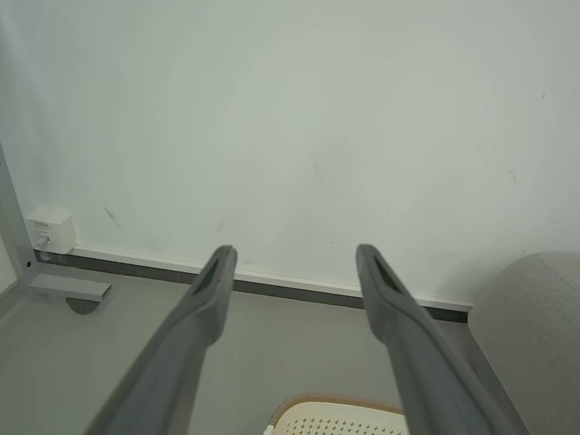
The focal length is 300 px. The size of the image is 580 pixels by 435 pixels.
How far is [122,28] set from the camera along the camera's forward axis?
1.738 ft

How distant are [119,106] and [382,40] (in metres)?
0.52

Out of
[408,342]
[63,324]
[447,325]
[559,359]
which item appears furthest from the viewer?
[447,325]

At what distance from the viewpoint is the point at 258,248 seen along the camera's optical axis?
0.74 meters

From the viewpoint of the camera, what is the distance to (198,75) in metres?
0.56

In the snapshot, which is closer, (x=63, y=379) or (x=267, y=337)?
(x=63, y=379)

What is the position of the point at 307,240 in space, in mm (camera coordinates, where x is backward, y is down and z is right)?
(-724, 58, 45)

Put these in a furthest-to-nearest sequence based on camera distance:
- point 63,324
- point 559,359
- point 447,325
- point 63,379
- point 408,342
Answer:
point 447,325
point 63,324
point 63,379
point 559,359
point 408,342

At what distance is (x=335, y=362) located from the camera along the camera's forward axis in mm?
652

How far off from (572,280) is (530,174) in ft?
0.83

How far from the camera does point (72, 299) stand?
2.084 ft

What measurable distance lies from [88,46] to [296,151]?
0.44 meters

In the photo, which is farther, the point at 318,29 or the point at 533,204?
the point at 533,204

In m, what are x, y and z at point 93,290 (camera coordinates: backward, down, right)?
(-0.619, 0.159, -0.426)

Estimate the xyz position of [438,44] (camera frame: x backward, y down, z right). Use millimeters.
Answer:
(-532, -313, 269)

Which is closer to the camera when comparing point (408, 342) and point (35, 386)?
point (408, 342)

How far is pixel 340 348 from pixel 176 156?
1.903 ft

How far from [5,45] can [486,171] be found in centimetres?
100.7

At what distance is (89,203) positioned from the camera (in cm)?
69.1

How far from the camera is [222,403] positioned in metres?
0.53

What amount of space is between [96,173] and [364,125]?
594 mm

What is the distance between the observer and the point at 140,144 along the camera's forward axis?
62.4 centimetres

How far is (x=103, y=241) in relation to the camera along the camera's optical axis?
737 millimetres
